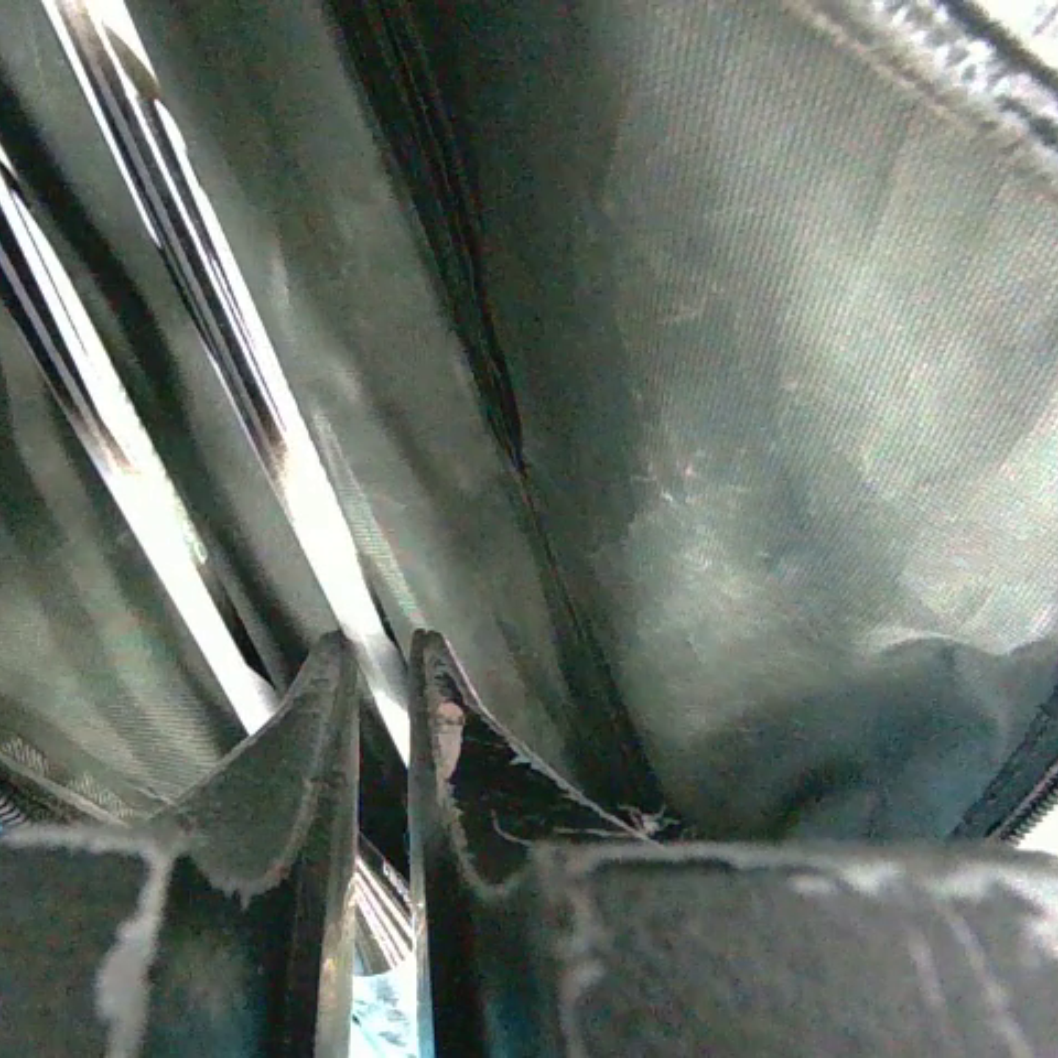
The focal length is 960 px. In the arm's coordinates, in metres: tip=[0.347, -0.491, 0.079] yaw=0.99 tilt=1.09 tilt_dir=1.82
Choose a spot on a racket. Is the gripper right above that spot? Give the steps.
Racket: at (144, 490)
Going straight down, the gripper lands at: (202, 611)
Gap right in the image ≈ -0.015 m
Gap up in the image ≈ 0.024 m
Image right, in the arm's axes = (cos(yaw), sin(yaw)) = (cos(0.99), sin(0.99)) = (0.549, 0.836)
Image up, in the arm's axes = (-sin(yaw), cos(yaw)) = (-0.836, 0.549)
Move = gap right × image right + gap up × image up = -0.015 × (0.549, 0.836) + 0.024 × (-0.836, 0.549) = (-0.028, 0.001) m
New position = tip + move = (0.347, -0.491) + (-0.028, 0.001) = (0.319, -0.490) m
Distance to move = √((-0.028)² + 0.001²) = 0.028 m
Lined up (within 0.02 m)? 0.028 ≥ 0.02, so no
